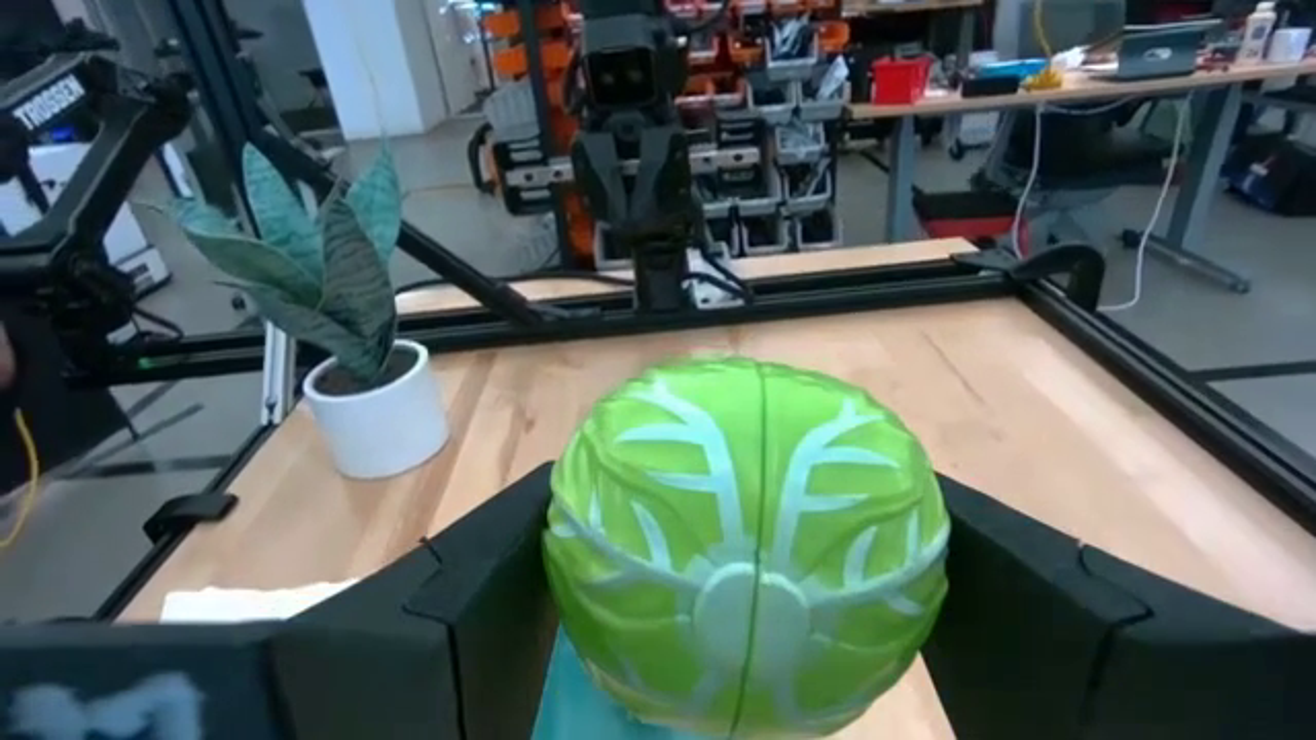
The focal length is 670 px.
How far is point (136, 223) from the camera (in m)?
3.475
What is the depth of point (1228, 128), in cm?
259.6
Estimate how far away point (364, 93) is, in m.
5.003
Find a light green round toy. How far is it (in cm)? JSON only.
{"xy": [747, 535], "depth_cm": 7.4}
